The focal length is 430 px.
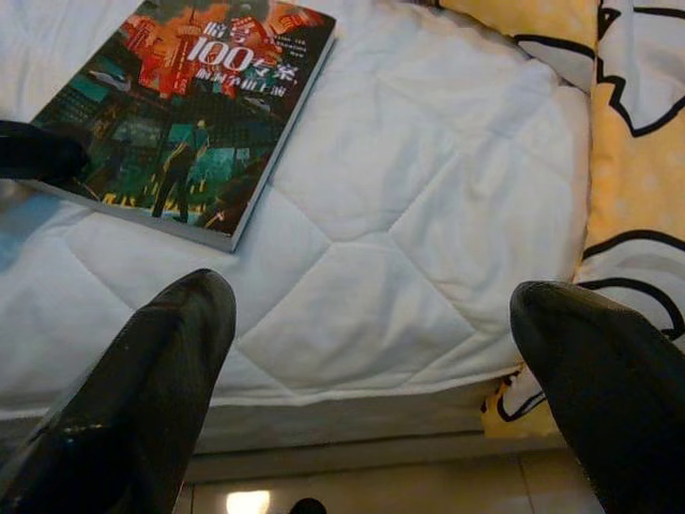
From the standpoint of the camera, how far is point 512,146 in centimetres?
28.4

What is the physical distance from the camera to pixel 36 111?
11.05 inches

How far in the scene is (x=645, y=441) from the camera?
0.06 m

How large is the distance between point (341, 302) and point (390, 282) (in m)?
0.03

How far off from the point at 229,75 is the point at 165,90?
43mm

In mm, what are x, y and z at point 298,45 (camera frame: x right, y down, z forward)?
(-31, -150, 309)

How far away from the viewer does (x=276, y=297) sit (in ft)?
0.85

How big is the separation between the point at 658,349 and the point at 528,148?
9.62 inches

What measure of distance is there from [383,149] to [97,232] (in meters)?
0.18

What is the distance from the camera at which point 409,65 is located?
1.010 feet

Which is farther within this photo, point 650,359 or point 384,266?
point 384,266

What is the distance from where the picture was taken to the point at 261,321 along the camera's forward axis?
0.26 metres

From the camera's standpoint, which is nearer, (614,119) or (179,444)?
(179,444)

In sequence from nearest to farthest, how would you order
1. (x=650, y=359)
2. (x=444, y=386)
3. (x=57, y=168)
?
(x=650, y=359) < (x=57, y=168) < (x=444, y=386)

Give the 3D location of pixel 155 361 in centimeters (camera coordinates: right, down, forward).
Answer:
(-2.7, 1.6, 6.3)

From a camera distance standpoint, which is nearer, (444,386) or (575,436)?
(575,436)

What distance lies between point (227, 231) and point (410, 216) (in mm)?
110

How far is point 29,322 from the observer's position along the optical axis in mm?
250

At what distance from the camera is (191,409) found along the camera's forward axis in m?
0.08

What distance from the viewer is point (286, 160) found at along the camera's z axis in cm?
26.9

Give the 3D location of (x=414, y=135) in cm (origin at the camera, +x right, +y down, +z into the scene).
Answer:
(4.8, -7.8, 28.3)

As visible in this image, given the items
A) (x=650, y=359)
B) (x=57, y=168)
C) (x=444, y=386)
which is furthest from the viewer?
(x=444, y=386)

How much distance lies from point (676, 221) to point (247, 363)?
280 mm
